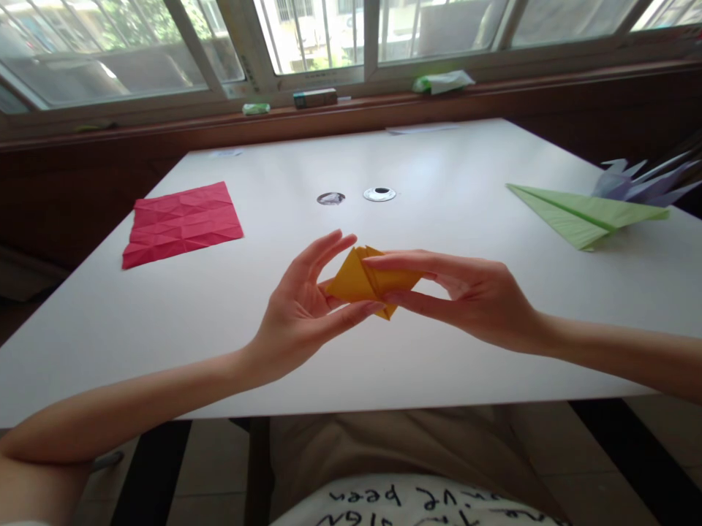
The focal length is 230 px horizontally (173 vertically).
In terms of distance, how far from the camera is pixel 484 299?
14.4 cm

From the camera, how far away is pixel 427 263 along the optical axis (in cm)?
14.7

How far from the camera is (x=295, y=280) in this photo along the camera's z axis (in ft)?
0.535

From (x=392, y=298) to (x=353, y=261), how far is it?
0.138 ft

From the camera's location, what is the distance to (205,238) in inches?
16.07

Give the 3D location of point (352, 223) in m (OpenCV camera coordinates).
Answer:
(0.005, -0.268, 1.208)

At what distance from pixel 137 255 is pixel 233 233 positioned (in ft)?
0.567

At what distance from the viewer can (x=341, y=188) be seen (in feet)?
3.397

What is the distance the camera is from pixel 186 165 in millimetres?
669

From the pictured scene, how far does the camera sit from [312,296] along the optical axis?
0.609 feet

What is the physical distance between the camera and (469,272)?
0.472 ft

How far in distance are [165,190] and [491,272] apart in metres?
0.790

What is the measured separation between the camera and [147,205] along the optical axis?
1.625ft

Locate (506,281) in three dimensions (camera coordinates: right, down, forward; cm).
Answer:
(9.1, 1.5, 14.2)

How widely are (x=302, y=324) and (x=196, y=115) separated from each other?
964 mm

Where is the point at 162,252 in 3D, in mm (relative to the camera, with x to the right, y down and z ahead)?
(-334, -24, 391)
